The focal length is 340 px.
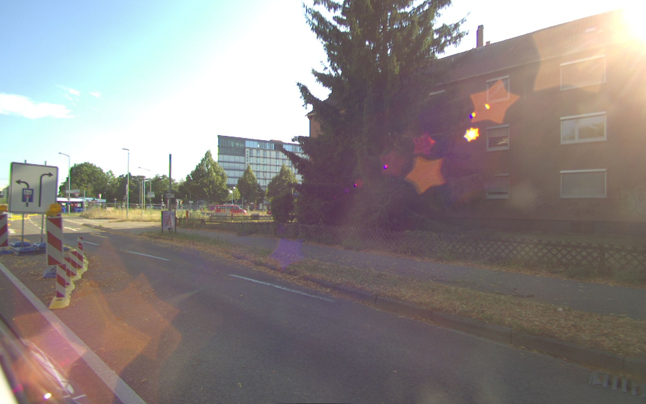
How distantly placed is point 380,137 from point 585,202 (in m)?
11.2

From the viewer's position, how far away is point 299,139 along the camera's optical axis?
672 inches

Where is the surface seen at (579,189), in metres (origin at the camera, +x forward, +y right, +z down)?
(17.06, 13.32, -0.58)

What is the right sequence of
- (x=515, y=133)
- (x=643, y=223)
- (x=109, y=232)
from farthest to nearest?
(x=109, y=232) → (x=515, y=133) → (x=643, y=223)

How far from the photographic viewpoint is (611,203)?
53.0ft

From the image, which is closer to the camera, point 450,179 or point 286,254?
point 286,254

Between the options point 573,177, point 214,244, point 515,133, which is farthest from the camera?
point 515,133

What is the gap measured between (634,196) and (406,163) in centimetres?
1084

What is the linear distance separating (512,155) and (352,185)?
10.3m

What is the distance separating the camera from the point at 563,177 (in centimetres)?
1753

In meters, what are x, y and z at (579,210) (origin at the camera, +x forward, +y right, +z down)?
(16.94, 13.22, 0.47)

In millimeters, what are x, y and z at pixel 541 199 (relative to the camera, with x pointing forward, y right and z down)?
(17997, 12001, -49)

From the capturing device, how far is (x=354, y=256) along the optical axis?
405 inches

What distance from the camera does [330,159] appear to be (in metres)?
16.6

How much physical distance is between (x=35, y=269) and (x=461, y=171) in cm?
1589

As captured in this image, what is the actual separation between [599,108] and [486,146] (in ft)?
17.5

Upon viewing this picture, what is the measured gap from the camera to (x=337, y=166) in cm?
1630

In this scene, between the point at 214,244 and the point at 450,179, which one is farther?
the point at 450,179

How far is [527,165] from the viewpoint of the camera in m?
18.5

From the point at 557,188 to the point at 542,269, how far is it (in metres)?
12.9

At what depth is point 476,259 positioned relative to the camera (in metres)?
8.53

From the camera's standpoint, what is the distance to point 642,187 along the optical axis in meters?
15.5
